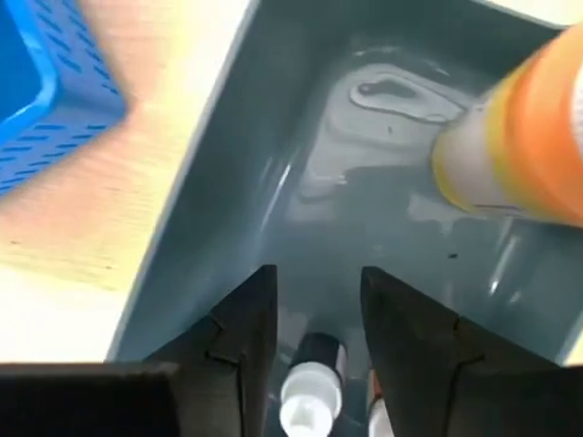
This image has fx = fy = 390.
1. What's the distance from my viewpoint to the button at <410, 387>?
I can't see the button here.
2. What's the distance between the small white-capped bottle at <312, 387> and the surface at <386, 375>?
Just about 3 cm.
